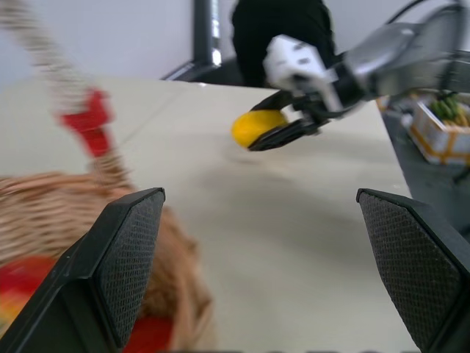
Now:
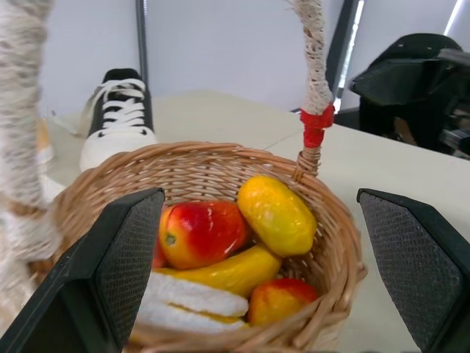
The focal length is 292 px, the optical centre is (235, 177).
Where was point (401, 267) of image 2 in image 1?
on the gripper
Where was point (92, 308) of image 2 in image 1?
on the gripper
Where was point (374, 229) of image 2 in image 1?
on the gripper
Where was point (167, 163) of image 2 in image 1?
out of view
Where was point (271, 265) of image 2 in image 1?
hidden
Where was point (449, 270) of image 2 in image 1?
on the gripper
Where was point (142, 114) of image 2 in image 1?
out of view
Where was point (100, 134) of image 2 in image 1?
out of view
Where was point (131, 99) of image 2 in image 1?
out of view
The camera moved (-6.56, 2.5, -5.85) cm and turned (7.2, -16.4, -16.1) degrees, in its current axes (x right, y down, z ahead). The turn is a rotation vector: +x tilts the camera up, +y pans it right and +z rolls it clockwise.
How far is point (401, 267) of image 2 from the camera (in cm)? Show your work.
Match in image 1: it moves with the camera, so can't triangulate
Estimated depth: about 7.8 cm
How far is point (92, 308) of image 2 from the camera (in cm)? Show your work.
Match in image 1: it moves with the camera, so can't triangulate
Estimated depth: about 6.0 cm
